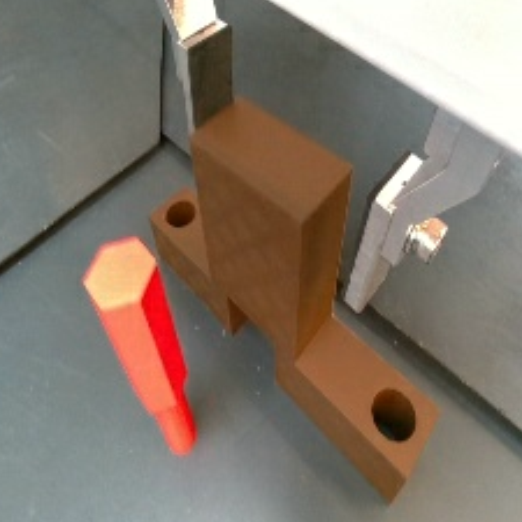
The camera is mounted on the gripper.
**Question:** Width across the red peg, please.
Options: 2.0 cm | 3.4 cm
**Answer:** 2.0 cm

